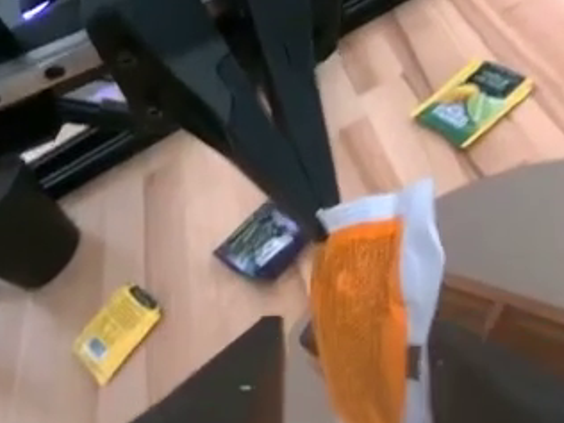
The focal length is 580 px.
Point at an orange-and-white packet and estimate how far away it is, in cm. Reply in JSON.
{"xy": [379, 259], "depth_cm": 11.2}
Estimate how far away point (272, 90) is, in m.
0.150
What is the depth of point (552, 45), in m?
0.446
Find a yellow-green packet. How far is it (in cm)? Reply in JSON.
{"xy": [482, 93], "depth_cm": 44.2}
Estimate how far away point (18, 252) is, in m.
0.524
